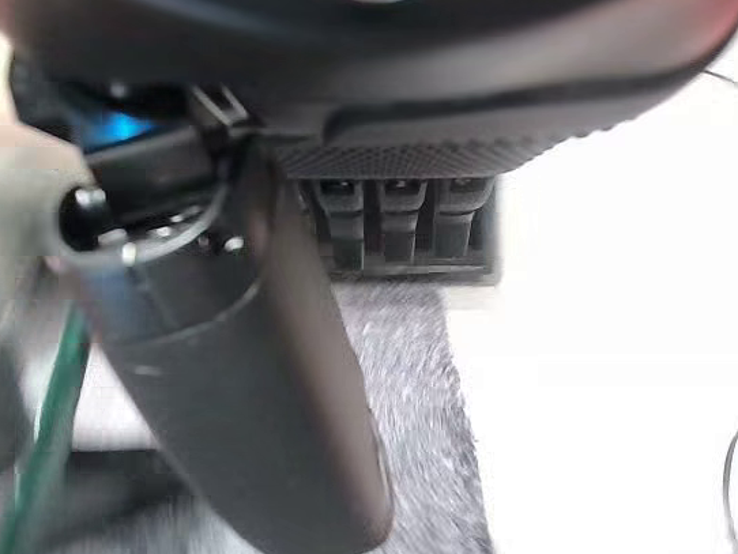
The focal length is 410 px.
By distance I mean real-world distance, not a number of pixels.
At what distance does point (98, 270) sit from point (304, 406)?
3.4 centimetres

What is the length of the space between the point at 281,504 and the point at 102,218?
0.057 metres

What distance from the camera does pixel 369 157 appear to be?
74 mm

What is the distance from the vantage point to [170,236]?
0.159ft

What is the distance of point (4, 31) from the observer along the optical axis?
4.5cm

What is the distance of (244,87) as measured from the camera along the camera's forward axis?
49 mm

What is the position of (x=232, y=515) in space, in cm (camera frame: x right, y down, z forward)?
(-2.5, 4.4, 7.4)

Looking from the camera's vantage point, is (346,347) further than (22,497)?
No

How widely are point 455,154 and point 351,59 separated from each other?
3.3cm

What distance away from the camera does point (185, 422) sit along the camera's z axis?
0.196ft

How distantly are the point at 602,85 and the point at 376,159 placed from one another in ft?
0.119

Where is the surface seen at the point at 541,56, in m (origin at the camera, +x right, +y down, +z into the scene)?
(0.019, -0.024, 0.046)

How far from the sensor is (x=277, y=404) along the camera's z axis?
0.202ft

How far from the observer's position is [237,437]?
63mm

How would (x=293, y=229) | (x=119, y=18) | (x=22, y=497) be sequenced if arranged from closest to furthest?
(x=119, y=18)
(x=293, y=229)
(x=22, y=497)

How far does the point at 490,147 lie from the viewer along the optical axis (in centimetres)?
7.0

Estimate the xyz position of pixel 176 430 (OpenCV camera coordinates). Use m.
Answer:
(-0.029, 0.023, 0.061)

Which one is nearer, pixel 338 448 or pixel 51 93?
pixel 51 93

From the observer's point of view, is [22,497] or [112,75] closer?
[112,75]

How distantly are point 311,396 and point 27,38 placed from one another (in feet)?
0.187

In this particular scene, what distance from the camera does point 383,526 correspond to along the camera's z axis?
9.1 centimetres

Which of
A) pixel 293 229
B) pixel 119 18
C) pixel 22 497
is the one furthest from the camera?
pixel 22 497

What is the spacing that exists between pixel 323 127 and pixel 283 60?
0.011 metres
